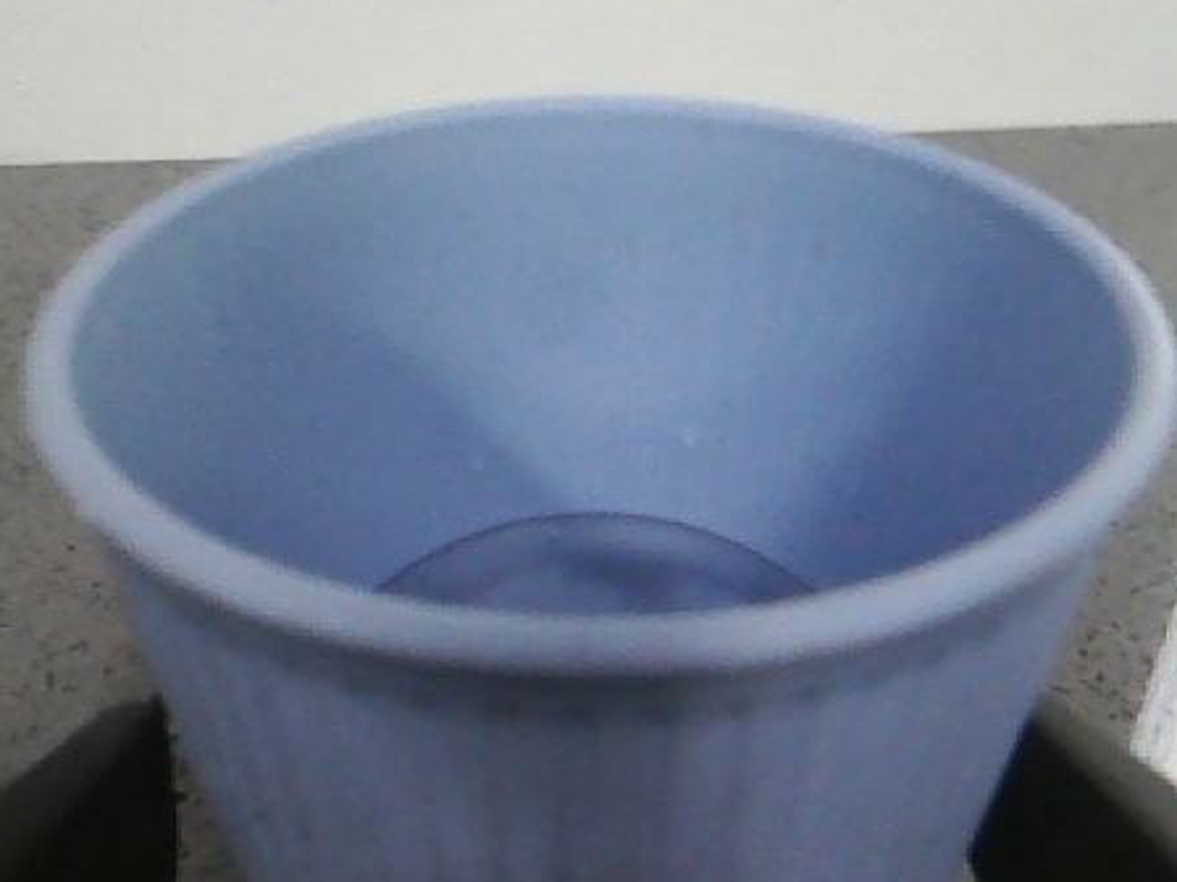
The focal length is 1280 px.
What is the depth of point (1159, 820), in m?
0.084
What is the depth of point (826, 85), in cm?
39.5
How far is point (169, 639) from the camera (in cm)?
7.7
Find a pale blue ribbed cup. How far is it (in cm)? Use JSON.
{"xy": [610, 830], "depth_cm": 7.0}
